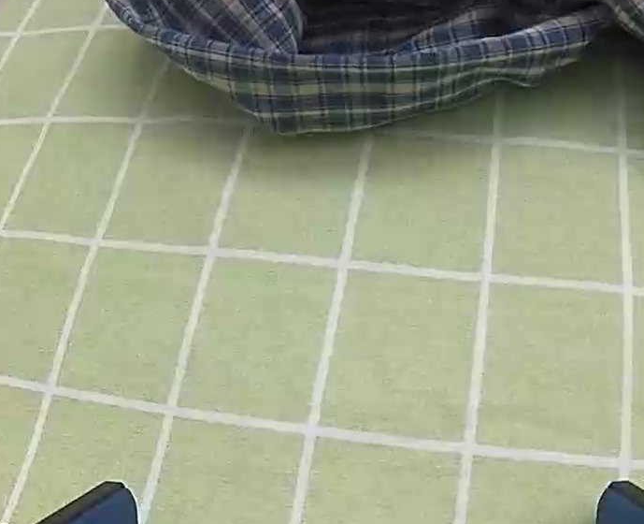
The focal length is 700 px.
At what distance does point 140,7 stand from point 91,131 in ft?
0.162

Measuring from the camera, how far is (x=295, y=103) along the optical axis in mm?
204

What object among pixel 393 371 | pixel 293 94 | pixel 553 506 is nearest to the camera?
pixel 553 506

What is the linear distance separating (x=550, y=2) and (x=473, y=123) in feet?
0.152

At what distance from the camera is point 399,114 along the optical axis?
21.0cm

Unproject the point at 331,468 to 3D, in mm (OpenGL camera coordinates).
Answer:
(2, -51, -169)

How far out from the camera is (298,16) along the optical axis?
0.676 ft

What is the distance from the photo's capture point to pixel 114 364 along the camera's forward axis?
191mm

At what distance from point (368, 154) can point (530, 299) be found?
0.067 m

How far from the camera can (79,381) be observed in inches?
7.46

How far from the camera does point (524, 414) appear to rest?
0.552ft

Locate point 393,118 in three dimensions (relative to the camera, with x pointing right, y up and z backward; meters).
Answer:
(0.021, 0.044, -0.210)

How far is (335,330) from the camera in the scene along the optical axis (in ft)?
0.612

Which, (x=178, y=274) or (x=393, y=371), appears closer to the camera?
(x=393, y=371)

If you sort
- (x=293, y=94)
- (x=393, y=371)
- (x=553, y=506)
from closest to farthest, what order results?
1. (x=553, y=506)
2. (x=393, y=371)
3. (x=293, y=94)

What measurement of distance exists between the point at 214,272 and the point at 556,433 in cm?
10.5

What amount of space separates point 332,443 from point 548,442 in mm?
55

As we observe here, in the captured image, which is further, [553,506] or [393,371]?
[393,371]

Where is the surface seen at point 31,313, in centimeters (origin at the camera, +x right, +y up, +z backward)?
(-9.0, -1.5, -20.3)

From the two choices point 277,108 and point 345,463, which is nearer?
point 345,463

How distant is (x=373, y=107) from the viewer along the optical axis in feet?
0.670

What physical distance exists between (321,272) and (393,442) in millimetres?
52

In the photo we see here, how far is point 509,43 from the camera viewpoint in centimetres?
18.8
